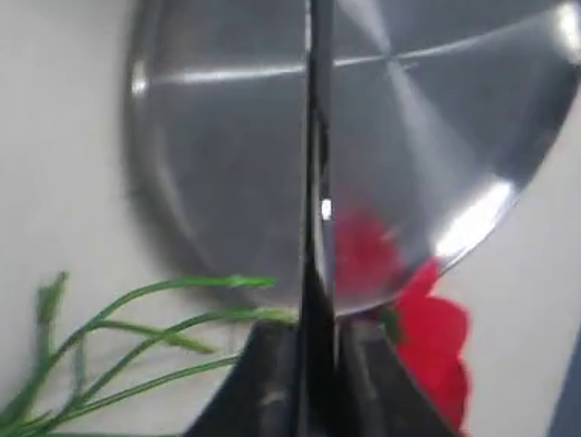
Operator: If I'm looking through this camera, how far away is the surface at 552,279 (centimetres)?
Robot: 49.4 cm
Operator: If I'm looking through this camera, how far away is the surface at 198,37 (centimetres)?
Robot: 28.3 cm
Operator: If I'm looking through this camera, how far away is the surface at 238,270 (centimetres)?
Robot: 34.0 cm
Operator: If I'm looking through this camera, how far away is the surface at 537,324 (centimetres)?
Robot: 50.5 cm
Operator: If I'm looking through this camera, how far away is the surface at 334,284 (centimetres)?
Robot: 37.2 cm
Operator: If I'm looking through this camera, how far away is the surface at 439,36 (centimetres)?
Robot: 34.8 cm
